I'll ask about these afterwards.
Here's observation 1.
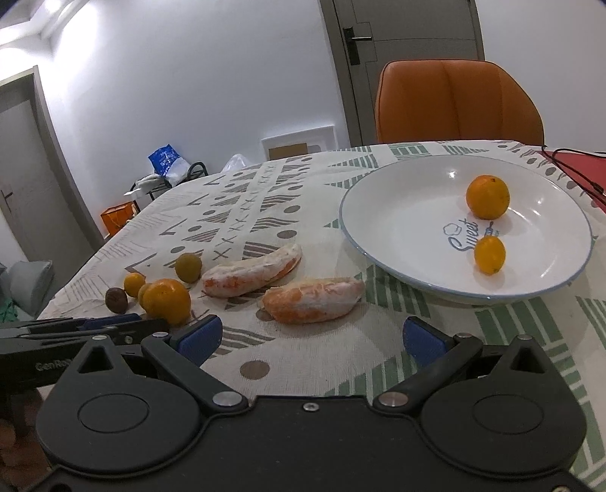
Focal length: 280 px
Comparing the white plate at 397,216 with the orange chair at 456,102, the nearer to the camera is the white plate.
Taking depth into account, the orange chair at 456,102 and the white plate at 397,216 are 58.9 cm apart.
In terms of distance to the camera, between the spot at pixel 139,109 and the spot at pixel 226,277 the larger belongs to the spot at pixel 139,109.
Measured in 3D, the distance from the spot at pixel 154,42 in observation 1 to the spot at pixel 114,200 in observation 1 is 145.5 cm.
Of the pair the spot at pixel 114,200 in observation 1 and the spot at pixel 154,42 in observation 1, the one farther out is the spot at pixel 114,200 in observation 1.
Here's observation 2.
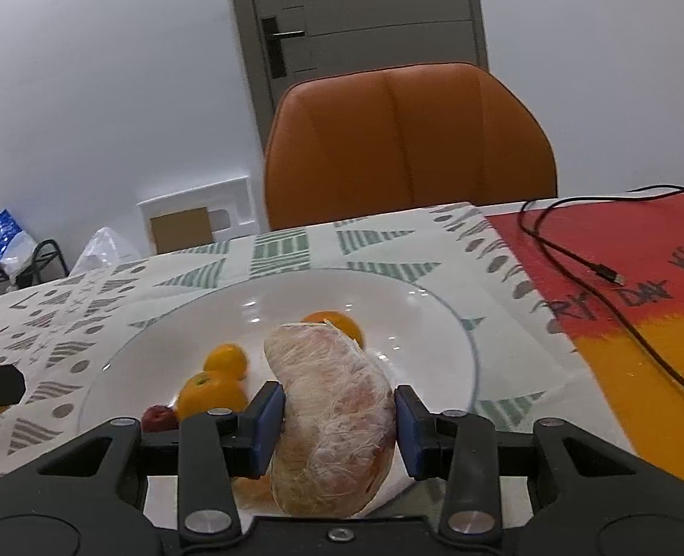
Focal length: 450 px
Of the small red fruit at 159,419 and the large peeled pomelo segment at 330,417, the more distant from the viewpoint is the small red fruit.
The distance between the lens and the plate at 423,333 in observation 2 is 24.0 cm.
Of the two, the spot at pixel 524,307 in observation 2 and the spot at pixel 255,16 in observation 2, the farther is the spot at pixel 255,16 in observation 2.
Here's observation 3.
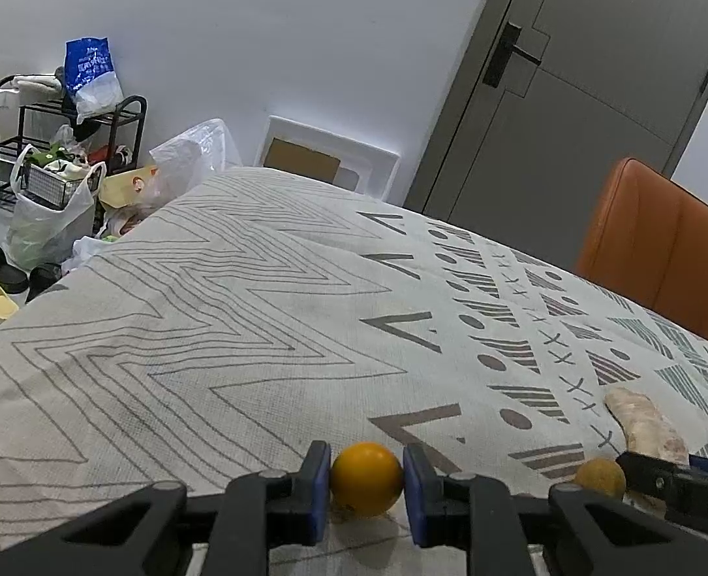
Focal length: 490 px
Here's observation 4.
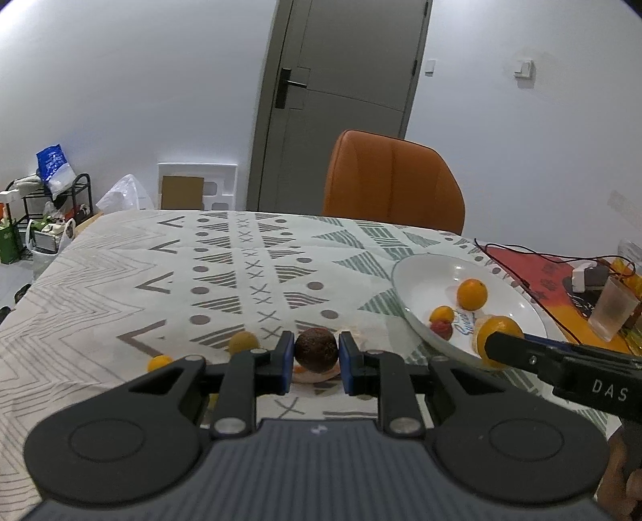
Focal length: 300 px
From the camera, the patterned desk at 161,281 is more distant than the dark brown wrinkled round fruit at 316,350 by 16.0 cm.
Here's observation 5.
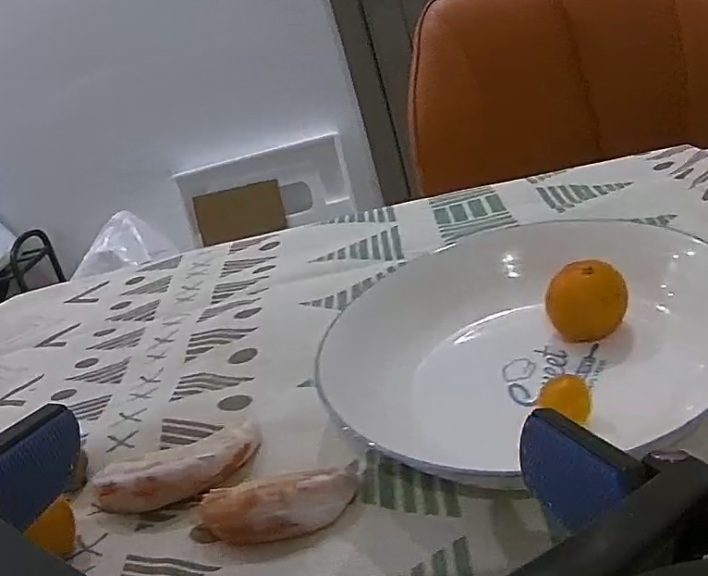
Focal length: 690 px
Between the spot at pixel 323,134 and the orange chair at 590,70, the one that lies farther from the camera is the spot at pixel 323,134.
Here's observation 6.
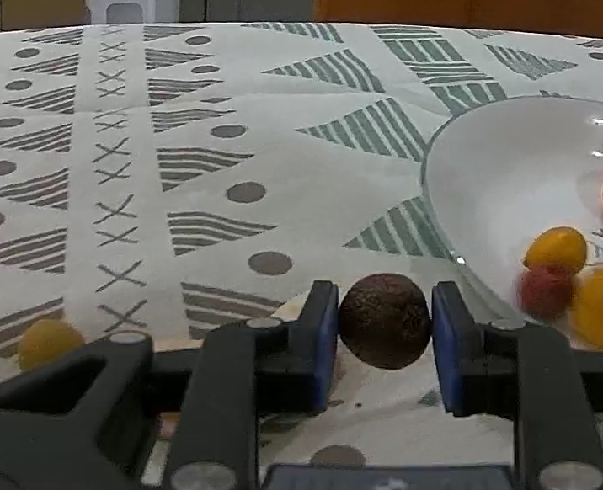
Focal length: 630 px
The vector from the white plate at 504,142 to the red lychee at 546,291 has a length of 10.1 cm.
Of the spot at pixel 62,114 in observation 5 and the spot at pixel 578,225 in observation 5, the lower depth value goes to the spot at pixel 578,225 in observation 5.
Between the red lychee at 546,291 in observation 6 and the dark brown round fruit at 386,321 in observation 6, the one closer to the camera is the dark brown round fruit.
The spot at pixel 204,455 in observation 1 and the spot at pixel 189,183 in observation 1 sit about 58.5 cm from each other.
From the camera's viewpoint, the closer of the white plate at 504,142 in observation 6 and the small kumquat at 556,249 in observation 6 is the small kumquat.
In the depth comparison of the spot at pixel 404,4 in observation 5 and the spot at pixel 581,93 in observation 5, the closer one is the spot at pixel 581,93 in observation 5.
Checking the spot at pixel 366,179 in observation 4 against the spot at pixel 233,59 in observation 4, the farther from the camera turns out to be the spot at pixel 233,59 in observation 4.
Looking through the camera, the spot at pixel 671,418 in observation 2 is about 18.2 cm away.
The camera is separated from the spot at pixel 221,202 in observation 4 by 162.1 cm.
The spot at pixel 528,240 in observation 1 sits 18.4 cm from the camera.
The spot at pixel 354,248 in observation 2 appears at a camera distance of 41.2 cm.
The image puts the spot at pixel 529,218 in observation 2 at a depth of 43.4 cm.
